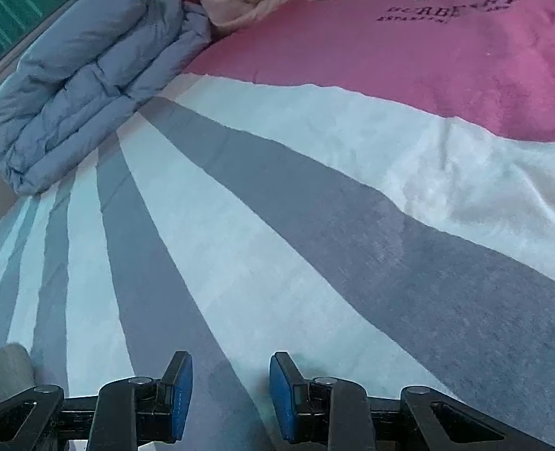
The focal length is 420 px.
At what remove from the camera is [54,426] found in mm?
71

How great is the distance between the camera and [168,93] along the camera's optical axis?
0.664m

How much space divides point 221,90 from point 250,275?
1.116ft

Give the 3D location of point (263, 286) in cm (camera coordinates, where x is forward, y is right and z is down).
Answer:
(18.3, -0.6, 2.7)

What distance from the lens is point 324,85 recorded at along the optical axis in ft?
1.040

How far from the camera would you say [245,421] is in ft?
0.445

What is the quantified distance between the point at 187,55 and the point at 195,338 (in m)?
0.713

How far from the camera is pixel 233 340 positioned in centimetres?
16.9

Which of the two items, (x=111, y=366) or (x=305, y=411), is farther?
(x=111, y=366)

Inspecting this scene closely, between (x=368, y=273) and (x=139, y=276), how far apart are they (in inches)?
6.16

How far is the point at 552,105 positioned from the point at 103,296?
291 mm

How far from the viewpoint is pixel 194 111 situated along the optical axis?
0.467m

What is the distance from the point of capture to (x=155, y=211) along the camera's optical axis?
0.317m

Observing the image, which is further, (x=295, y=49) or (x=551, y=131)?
(x=295, y=49)

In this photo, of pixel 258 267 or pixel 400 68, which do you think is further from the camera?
pixel 400 68

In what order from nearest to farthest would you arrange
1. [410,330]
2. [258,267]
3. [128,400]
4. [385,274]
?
[128,400] < [410,330] < [385,274] < [258,267]

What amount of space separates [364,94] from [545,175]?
0.495 ft

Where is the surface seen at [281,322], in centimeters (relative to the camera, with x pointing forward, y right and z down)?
(16.2, 0.2, 3.8)

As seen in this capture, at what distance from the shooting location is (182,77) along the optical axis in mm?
684

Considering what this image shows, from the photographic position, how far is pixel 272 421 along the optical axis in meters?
0.131

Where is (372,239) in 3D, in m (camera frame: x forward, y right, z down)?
(0.168, 0.039, 0.005)

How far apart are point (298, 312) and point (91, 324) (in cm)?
15.8

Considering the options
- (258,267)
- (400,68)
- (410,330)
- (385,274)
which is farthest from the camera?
(400,68)
